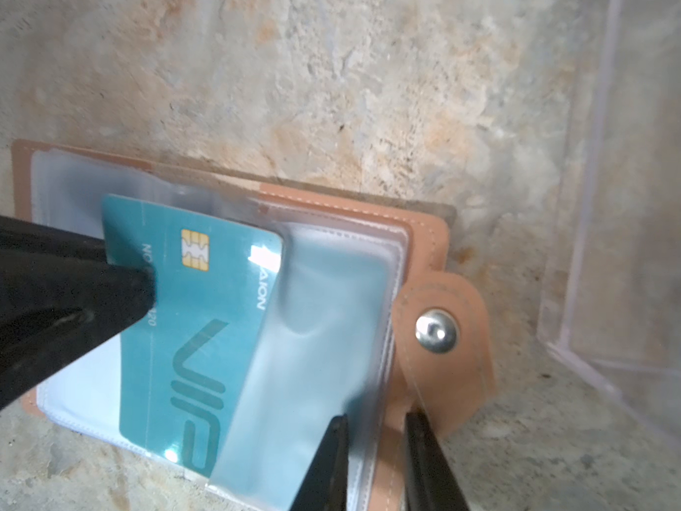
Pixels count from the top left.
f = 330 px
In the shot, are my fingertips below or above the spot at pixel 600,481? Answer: above
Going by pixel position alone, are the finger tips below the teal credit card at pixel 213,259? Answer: yes
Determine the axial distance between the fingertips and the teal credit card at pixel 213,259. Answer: 28 mm
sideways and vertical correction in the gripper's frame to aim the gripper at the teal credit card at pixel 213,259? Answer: 53 mm to the left, 35 mm up
